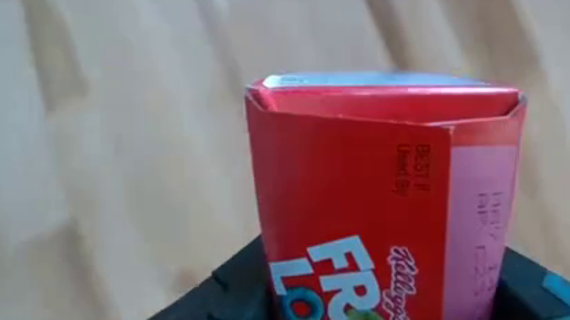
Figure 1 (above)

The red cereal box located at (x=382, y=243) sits 63 mm from the camera.
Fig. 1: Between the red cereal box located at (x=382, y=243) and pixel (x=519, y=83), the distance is 245 mm.
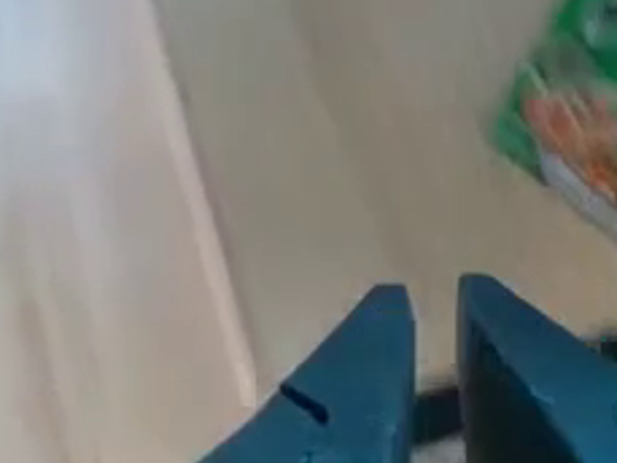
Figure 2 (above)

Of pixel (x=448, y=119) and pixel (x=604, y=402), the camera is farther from pixel (x=448, y=119).
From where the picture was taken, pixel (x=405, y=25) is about 228 mm away.
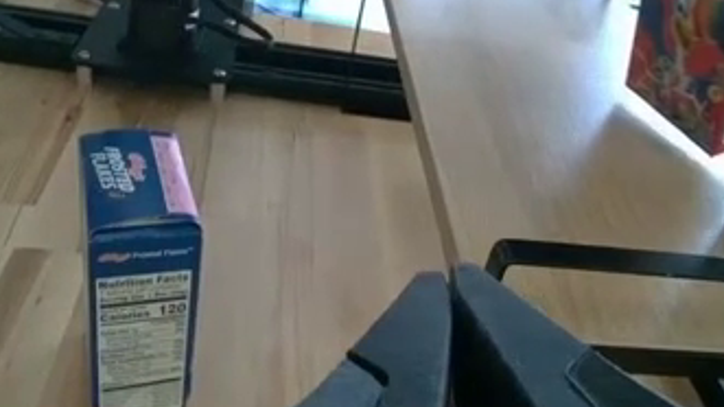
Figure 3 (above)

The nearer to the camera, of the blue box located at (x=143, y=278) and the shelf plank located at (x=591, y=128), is the blue box.
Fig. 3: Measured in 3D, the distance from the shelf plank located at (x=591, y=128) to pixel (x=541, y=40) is 111 mm.
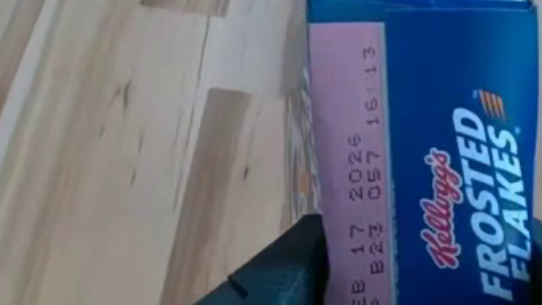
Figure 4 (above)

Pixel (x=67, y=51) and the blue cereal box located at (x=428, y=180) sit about 230 mm from each other.
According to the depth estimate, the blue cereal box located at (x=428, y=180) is 82 mm from the camera.
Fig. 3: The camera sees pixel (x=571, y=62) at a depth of 422 mm.
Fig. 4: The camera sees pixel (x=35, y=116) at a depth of 259 mm.
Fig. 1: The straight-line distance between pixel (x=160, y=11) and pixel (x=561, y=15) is 252 mm.
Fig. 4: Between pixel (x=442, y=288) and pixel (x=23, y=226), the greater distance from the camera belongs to pixel (x=23, y=226).
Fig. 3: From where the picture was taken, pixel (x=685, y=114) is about 348 mm away.
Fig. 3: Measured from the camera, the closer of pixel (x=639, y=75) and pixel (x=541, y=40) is pixel (x=639, y=75).
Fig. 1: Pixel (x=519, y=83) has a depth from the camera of 261 mm.
